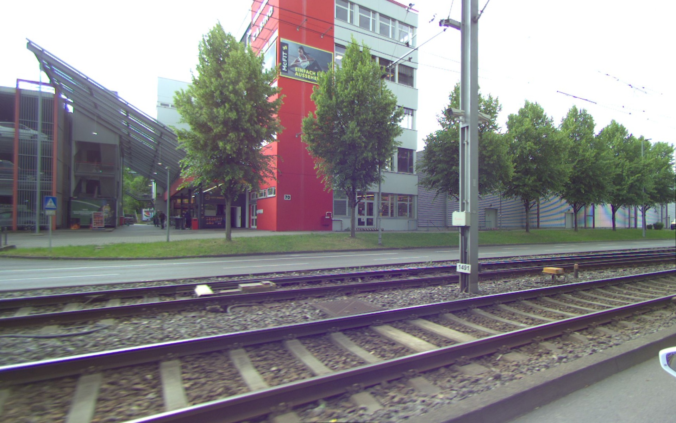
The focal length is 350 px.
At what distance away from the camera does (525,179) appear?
31.5 meters

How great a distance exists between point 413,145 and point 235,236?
22.6m

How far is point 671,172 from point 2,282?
64445 mm

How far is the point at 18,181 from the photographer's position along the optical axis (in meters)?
27.9

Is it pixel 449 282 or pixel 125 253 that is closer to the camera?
pixel 449 282

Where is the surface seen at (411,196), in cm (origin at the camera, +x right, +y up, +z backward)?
(744, 179, -3623)

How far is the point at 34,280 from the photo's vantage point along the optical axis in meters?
8.13

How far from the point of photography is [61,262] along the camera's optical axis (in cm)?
1298

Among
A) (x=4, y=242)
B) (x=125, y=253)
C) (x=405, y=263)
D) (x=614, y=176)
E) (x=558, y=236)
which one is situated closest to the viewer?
(x=405, y=263)

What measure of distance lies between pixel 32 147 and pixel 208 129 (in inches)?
886

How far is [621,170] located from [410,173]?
26670 millimetres

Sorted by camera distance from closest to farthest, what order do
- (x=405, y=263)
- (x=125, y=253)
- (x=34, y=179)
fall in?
(x=405, y=263), (x=125, y=253), (x=34, y=179)

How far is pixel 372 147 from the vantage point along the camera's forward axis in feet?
80.8

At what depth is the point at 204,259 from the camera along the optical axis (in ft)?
45.9

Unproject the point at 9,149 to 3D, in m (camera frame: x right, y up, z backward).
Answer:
(-29.80, 5.59, -31.21)

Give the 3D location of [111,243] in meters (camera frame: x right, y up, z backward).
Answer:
(-11.34, -1.39, -17.16)

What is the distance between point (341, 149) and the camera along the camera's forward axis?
23294mm

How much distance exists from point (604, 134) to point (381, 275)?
48.9 m

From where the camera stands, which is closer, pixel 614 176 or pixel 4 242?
pixel 4 242

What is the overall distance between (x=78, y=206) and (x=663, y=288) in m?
42.6

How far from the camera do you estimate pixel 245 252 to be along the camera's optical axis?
60.2 feet

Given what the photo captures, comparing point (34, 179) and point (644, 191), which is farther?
point (644, 191)

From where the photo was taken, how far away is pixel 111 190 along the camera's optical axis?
128 feet
